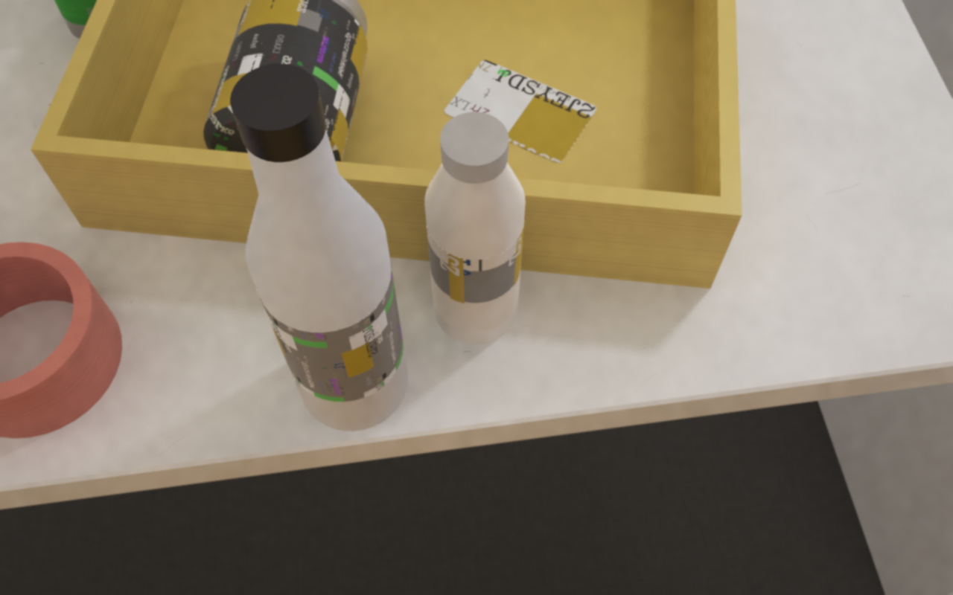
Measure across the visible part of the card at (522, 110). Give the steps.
Actual size ≈ 8.5 cm
Edge pixels: (463, 84), (578, 135)
Apparent size = √((578 - 463)² + (135 - 84)²) = 126 px
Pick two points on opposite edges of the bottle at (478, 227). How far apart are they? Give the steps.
Actual size ≈ 4.6 cm
Edge pixels: (426, 227), (523, 227)
Apparent size = 523 - 426 = 97 px
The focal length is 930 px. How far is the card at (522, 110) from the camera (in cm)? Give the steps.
Depth = focal length · actual size / apparent size = 930 · 8.5 / 126 = 62.7 cm
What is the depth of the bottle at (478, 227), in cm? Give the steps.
Depth = focal length · actual size / apparent size = 930 · 4.6 / 97 = 44.1 cm
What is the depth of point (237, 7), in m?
0.657
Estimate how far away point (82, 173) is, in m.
0.518
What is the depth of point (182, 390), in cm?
51.4
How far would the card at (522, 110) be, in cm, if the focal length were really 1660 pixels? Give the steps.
Depth = focal length · actual size / apparent size = 1660 · 8.5 / 126 = 112.0 cm
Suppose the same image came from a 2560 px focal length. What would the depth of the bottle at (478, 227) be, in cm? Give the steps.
Depth = focal length · actual size / apparent size = 2560 · 4.6 / 97 = 121.4 cm
